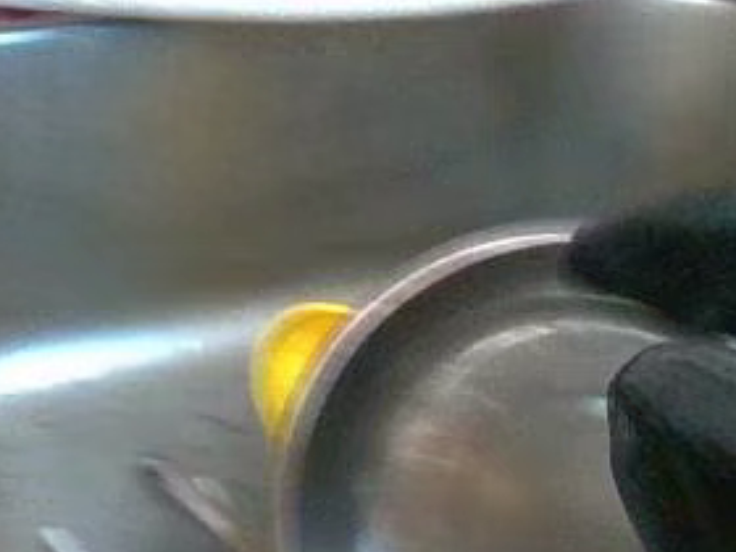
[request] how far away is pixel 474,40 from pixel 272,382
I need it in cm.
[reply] around 17.2 cm
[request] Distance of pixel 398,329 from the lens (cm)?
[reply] around 30.1 cm
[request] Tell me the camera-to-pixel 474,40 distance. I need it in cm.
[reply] around 42.1 cm
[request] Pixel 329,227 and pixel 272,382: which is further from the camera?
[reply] pixel 329,227
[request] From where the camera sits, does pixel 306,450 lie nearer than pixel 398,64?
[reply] yes
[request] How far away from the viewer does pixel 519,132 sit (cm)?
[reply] around 45.3 cm
